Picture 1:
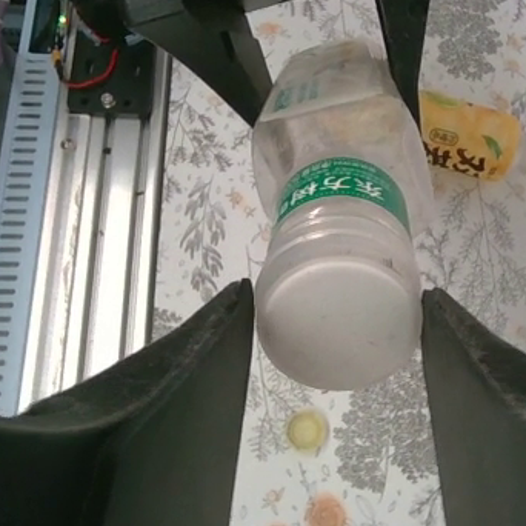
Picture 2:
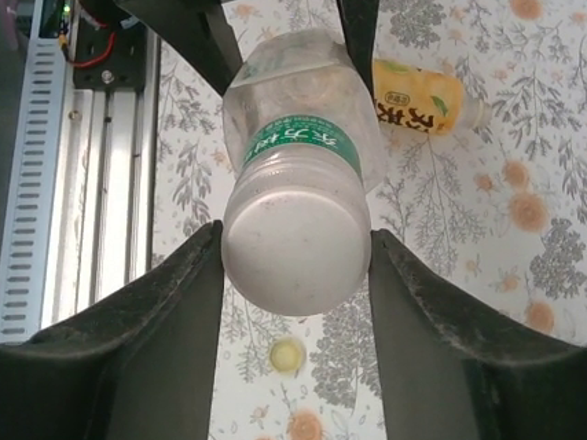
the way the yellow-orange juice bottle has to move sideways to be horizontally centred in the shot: left.
